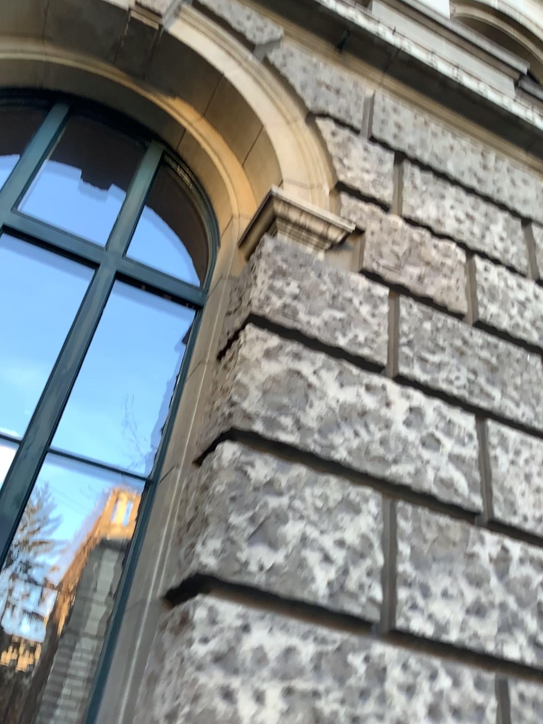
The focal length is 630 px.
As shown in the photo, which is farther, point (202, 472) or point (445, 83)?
point (445, 83)

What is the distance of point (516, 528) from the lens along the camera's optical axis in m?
2.49

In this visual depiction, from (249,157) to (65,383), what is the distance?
159 cm

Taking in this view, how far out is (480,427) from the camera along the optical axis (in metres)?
2.67

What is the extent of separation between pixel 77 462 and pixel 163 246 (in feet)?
8.72

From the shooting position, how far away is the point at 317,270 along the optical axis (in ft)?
8.93

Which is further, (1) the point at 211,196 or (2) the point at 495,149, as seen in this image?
(2) the point at 495,149

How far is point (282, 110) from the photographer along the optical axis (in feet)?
10.9

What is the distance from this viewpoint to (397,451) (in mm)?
2414

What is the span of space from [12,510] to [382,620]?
1353mm

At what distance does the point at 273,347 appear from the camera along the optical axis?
7.87 feet

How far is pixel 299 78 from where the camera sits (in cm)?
348

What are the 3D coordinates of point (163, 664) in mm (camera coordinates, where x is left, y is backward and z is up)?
(312, -1831, -875)

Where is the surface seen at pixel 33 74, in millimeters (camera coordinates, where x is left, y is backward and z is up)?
(1270, -3317, 1530)

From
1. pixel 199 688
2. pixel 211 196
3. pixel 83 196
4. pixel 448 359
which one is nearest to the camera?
pixel 199 688

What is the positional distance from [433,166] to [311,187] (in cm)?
90

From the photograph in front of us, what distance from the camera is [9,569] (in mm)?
2216

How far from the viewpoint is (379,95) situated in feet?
12.4

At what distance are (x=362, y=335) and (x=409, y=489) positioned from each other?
66 cm

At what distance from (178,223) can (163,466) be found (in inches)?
91.9

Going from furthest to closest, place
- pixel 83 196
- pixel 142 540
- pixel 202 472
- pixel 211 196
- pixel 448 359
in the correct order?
pixel 83 196
pixel 211 196
pixel 448 359
pixel 142 540
pixel 202 472

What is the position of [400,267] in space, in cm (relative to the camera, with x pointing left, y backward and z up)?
(-62, -300, 45)

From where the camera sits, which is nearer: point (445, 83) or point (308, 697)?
point (308, 697)
